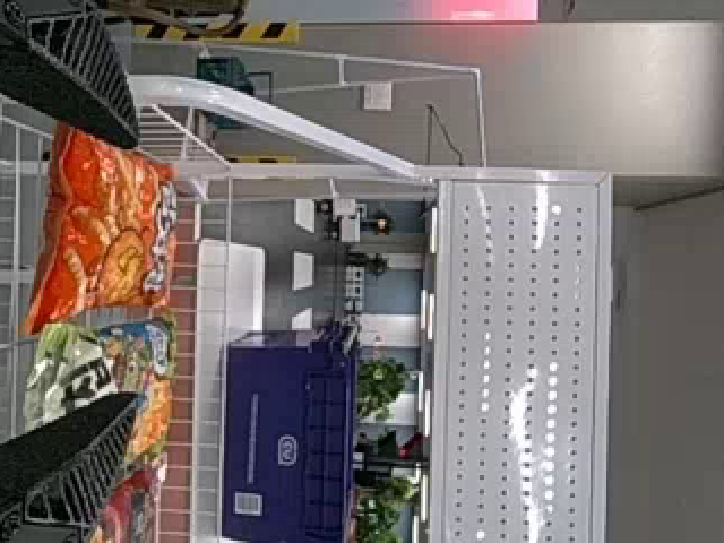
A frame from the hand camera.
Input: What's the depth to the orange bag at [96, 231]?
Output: 0.37 meters.
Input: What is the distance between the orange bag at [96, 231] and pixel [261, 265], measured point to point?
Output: 1.19 meters.
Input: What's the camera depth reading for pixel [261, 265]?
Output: 1.55 meters.
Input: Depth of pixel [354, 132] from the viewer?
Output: 2.21 meters.
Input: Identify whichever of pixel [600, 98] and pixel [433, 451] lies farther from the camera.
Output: Pixel [600, 98].
